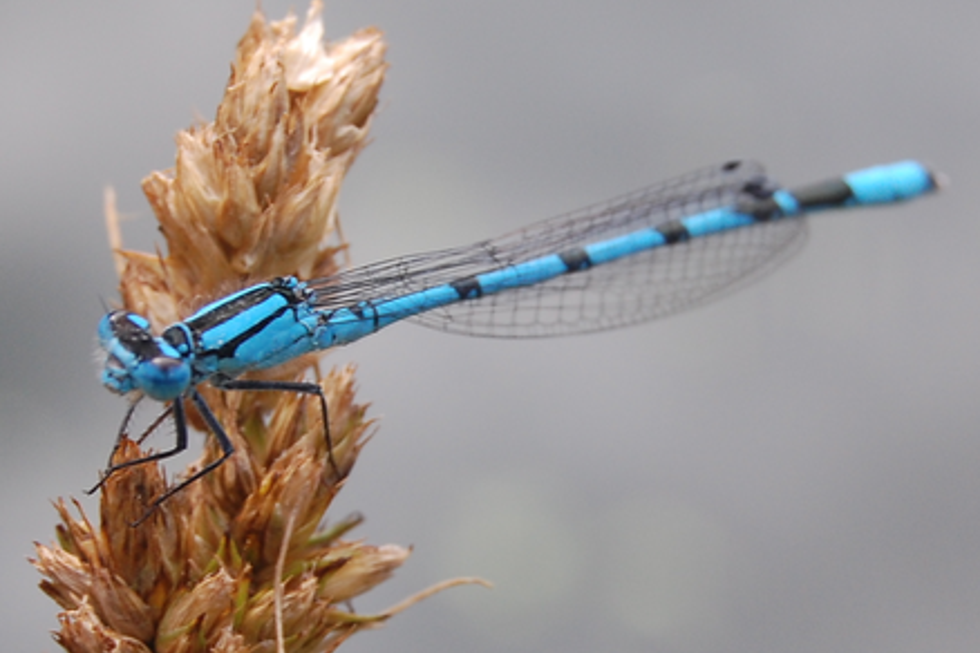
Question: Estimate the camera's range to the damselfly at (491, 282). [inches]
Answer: 2.2in

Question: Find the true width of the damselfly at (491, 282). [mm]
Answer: 3mm

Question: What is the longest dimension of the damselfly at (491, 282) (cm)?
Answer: 3.1cm

